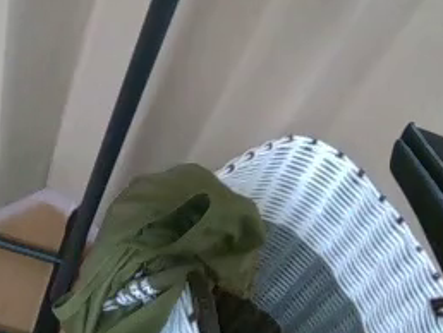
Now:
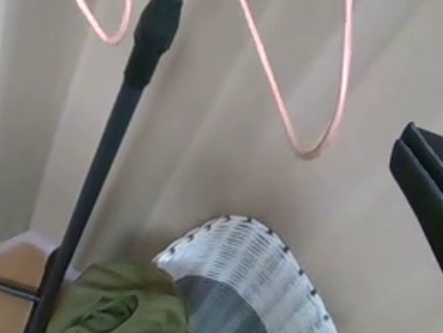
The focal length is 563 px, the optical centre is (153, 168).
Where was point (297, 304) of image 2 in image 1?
[378, 238]
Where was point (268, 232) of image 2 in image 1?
[338, 155]
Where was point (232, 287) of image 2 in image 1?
[291, 230]
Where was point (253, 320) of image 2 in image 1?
[318, 267]
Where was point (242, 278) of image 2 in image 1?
[304, 218]
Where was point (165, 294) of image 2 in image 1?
[234, 204]
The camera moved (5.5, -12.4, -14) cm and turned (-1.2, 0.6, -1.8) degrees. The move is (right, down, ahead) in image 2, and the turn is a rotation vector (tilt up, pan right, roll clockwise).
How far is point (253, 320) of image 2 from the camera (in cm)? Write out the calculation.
Match in image 1: (318, 267)
Lens distortion: small
With the camera's turn undone = (318, 267) rotated by (1.2, -0.6, 1.8) degrees = (308, 260)
Parallax in y = 260 - 320 = -60 px
Pixels from centre = 260 - 168 = 92 px
Depth = (focal length · move down - pixels from centre · move ahead) / parallax = (563 · (-12.4) - 92 · (-14)) / (-60) = (-6981.2 - (-1288)) / (-60) = -5693.2 / (-60) = 94.9 cm
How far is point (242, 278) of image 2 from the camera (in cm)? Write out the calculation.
Match in image 1: (304, 218)
Lens distortion: small
With the camera's turn undone = (304, 218) rotated by (1.2, -0.6, 1.8) degrees = (296, 211)
Parallax in y = 211 - 278 = -67 px
Pixels from centre = 211 - 168 = 43 px
Depth = (focal length · move down - pixels from centre · move ahead) / parallax = (563 · (-12.4) - 43 · (-14)) / (-67) = (-6981.2 - (-602)) / (-67) = -6379.2 / (-67) = 95.2 cm
